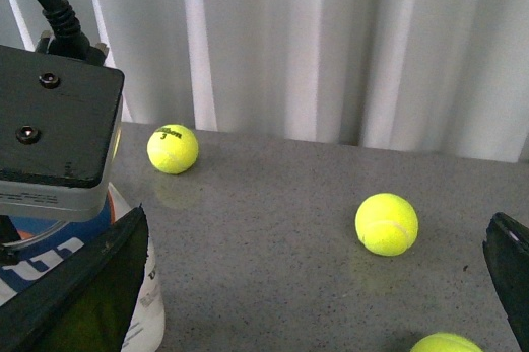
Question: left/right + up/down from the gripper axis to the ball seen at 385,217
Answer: 10.6 cm right, 22.4 cm down

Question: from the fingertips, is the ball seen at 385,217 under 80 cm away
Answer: Yep

